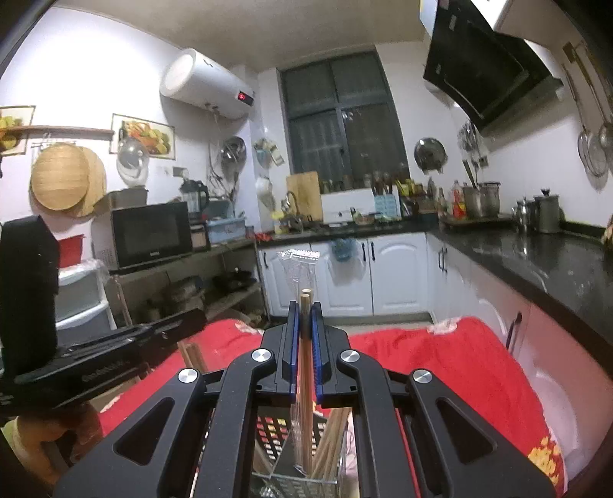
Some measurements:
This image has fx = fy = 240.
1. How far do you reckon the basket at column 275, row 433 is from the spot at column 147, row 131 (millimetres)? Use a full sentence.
The distance separating the basket at column 275, row 433 and the spot at column 147, row 131 is roughly 1789 millimetres.
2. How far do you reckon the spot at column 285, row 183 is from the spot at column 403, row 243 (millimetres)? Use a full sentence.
The distance separating the spot at column 285, row 183 and the spot at column 403, row 243 is roughly 1307 millimetres.
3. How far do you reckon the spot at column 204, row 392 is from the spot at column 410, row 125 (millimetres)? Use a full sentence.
The distance separating the spot at column 204, row 392 and the spot at column 410, row 125 is roughly 2318 millimetres.
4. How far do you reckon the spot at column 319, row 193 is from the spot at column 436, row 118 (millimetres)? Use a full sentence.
The distance separating the spot at column 319, row 193 and the spot at column 436, row 118 is roughly 1360 millimetres.
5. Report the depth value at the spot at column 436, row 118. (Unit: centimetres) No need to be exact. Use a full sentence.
The spot at column 436, row 118 is at a depth of 167 centimetres.
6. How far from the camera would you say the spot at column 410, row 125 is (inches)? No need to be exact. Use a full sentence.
The camera is separated from the spot at column 410, row 125 by 70 inches.
